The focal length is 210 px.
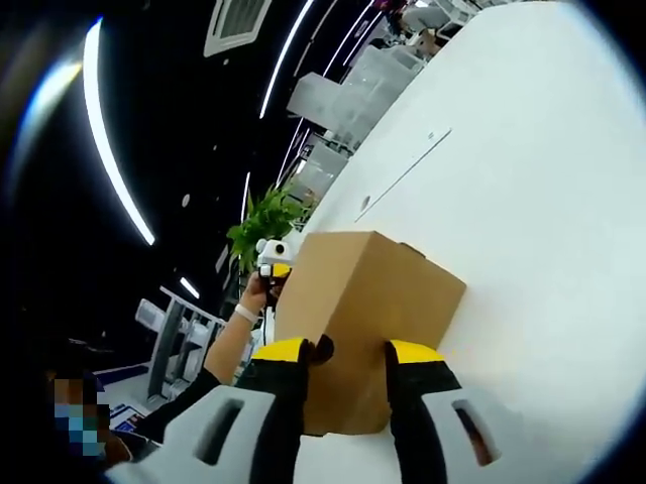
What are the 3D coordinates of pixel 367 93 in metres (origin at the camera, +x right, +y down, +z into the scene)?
(0.141, -0.728, 0.812)

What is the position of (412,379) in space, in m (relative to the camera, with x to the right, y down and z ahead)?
(0.030, 0.054, 0.069)

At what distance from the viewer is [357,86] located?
0.806 meters

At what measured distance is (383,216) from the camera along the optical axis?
0.366m

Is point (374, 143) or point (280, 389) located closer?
point (280, 389)

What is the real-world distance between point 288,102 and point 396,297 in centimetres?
589.9

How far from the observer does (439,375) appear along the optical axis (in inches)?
2.68

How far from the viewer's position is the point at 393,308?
4.53 inches

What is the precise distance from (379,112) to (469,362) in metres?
1.042

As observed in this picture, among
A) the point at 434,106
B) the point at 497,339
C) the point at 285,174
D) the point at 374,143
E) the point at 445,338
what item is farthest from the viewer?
the point at 285,174

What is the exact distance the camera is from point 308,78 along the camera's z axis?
4.058 meters

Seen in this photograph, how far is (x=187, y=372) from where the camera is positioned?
262.5 centimetres

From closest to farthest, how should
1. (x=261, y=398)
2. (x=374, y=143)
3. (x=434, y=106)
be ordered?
(x=261, y=398), (x=434, y=106), (x=374, y=143)

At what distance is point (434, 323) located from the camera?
12.9cm

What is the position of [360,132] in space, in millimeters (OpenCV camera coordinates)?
(117, -587, 982)

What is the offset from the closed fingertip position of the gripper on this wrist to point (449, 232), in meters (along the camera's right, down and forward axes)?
(0.101, -0.069, 0.065)

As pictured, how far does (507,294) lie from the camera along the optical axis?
10.8 cm

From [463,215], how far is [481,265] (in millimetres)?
62

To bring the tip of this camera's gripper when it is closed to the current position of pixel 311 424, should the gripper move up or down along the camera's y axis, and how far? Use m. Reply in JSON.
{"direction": "down", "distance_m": 0.058}

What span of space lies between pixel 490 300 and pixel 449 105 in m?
0.346

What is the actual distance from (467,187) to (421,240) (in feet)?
0.270

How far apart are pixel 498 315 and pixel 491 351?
25 mm

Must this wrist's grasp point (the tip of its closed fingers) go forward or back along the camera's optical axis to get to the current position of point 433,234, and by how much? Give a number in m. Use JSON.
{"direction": "forward", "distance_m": 0.088}

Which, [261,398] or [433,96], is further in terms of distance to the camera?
[433,96]

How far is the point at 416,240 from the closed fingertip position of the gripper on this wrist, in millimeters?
155

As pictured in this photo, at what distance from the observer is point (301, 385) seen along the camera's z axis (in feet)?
0.238

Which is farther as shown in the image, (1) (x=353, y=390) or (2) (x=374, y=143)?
(2) (x=374, y=143)
